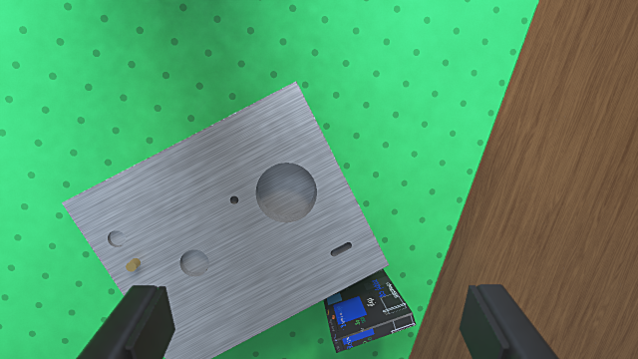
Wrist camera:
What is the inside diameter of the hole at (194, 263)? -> 2 centimeters
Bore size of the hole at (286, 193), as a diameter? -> 4 centimeters
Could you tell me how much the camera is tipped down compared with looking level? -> 80°
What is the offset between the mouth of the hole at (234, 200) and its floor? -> 1 centimeter
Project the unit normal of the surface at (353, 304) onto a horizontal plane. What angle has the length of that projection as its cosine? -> 0°
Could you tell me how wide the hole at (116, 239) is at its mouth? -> 1 centimeter
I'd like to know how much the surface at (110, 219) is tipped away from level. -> 0°
